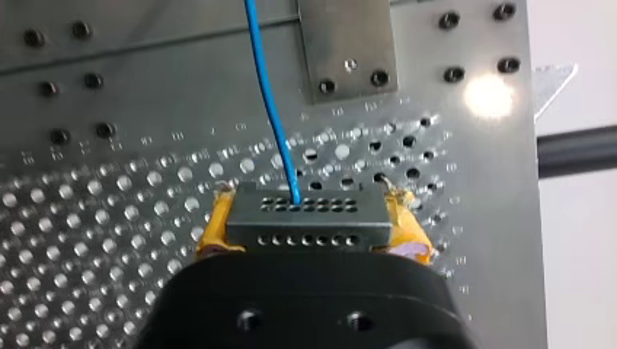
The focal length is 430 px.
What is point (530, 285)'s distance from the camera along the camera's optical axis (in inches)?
10.74

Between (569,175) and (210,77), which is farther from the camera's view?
(569,175)

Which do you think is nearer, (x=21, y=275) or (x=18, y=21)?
(x=18, y=21)

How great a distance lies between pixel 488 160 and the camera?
259 millimetres

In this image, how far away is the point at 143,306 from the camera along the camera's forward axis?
29.6 cm

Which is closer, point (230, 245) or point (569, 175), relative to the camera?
point (230, 245)

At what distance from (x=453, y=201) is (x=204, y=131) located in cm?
15.8

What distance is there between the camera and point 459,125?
25.7 cm

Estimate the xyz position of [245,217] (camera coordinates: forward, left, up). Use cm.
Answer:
(12.0, 1.7, -1.0)

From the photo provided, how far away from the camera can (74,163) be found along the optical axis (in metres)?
0.280

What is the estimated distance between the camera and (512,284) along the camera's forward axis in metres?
0.273

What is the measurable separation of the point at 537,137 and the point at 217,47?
0.694ft

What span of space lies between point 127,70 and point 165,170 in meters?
0.065

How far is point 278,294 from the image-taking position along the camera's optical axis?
3.11 inches

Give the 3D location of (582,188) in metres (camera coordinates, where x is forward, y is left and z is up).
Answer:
(0.304, -0.192, -0.006)

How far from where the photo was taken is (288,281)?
0.083m

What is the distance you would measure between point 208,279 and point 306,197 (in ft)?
0.174

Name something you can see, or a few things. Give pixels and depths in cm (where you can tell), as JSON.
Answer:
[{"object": "grey connector", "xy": [306, 208], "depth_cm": 12.5}, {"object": "blue cable", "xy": [269, 102]}]
